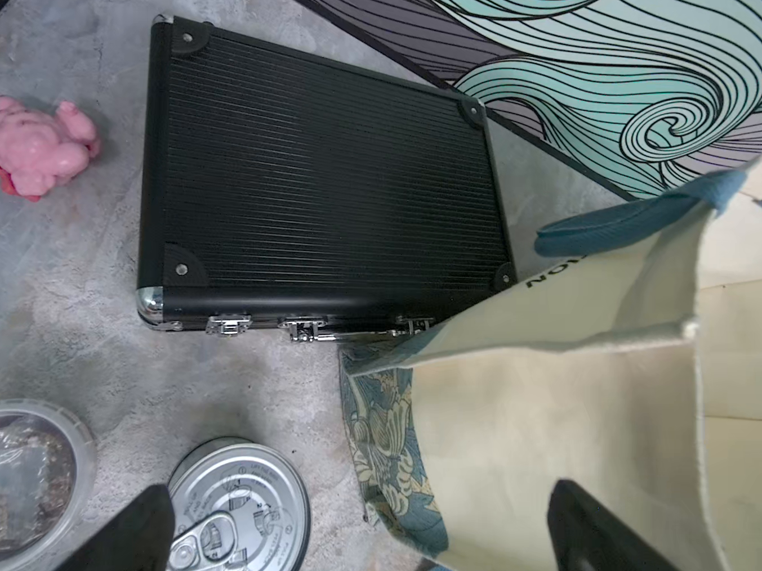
Is the silver-lidded seed jar positioned less than 250 millimeters from the arm's fingertips?
A: No
B: Yes

B

State the distance between the gripper fingertips and the ribbed matt case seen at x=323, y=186.
A: 216 millimeters
B: 332 millimeters

A

